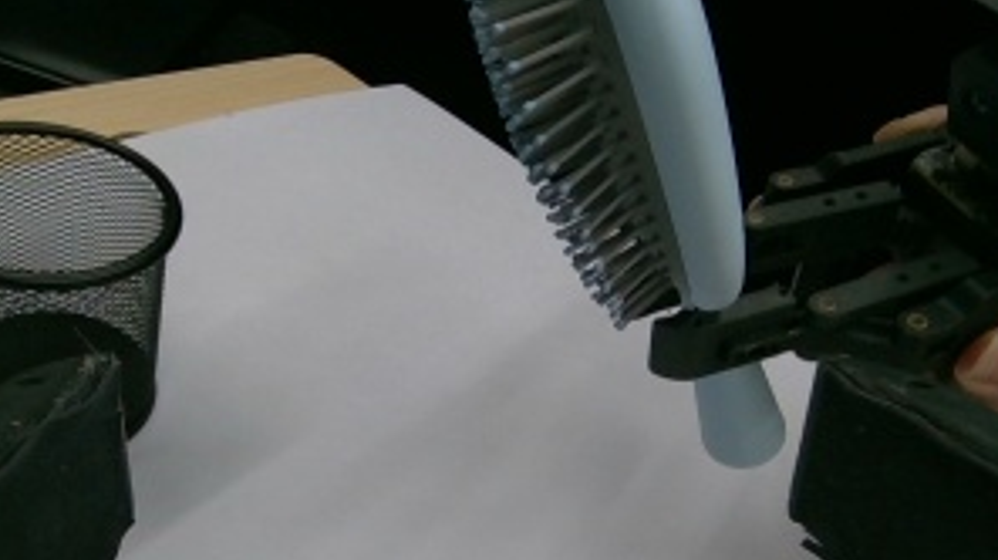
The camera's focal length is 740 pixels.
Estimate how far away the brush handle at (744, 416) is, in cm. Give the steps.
True span ≈ 2.6 cm
Edges: (703, 430), (776, 406)
Apparent span = √((776 - 703)² + (430 - 406)²) = 77 px
Distance = focal length · true span / apparent span = 740 · 2.6 / 77 = 25.0 cm
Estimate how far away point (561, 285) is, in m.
0.49
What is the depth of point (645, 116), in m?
0.16
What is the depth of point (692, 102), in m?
0.15
